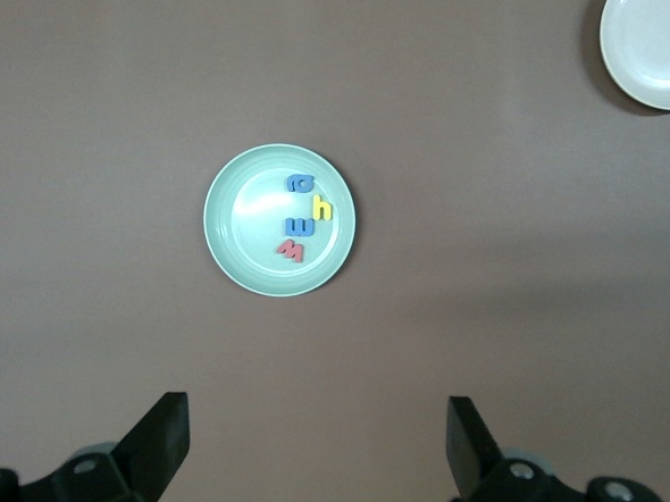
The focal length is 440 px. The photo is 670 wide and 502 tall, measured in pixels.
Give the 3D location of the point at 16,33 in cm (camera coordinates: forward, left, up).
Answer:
(60.0, 42.8, 29.2)

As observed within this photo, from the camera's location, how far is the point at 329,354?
0.617m

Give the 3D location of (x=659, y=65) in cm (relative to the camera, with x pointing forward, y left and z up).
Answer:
(55.3, -41.8, 24.0)

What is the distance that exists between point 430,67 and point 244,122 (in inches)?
10.14

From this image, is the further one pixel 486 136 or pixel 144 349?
pixel 144 349

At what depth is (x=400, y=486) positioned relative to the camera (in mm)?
631

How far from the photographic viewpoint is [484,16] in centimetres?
56.5

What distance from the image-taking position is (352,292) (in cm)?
60.7

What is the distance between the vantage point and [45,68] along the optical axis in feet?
1.974

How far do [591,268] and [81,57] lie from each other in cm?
74.8

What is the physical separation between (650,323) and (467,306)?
9.98 inches

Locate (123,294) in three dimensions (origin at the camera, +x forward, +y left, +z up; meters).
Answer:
(0.625, 0.298, -0.062)

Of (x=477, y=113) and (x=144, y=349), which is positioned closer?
(x=477, y=113)

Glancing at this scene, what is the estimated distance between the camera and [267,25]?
22.87 inches

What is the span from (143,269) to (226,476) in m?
0.323

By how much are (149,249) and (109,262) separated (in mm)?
61

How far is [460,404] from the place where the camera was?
0.139 meters

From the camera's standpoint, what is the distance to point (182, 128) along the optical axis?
1.965 ft

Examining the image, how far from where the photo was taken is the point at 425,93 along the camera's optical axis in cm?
57.8

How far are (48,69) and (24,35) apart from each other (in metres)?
0.053

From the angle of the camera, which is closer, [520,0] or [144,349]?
[520,0]
